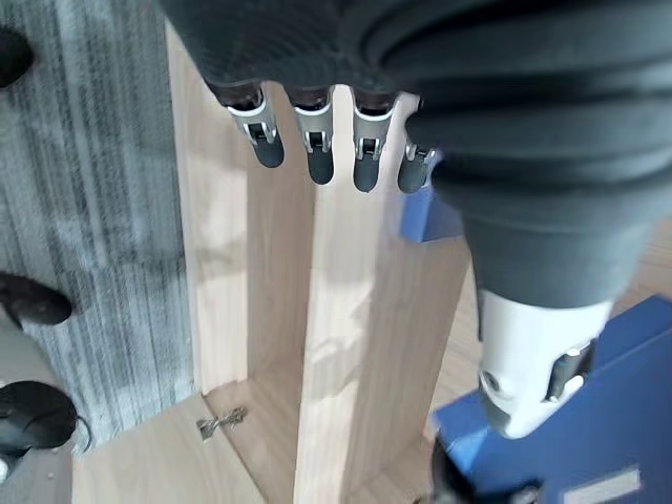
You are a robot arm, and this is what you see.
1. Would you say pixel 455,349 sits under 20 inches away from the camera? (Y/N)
N
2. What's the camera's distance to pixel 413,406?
Estimated at 25.0 inches.
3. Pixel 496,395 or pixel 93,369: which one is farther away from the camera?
Pixel 93,369, by depth.
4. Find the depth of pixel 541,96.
Around 1.8 inches.
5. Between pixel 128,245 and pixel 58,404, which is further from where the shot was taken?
My answer is pixel 128,245.
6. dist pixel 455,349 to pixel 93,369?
It's about 27.8 inches.
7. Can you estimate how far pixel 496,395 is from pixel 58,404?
Close to 18.0 inches.
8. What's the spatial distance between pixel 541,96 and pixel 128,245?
approx 28.2 inches
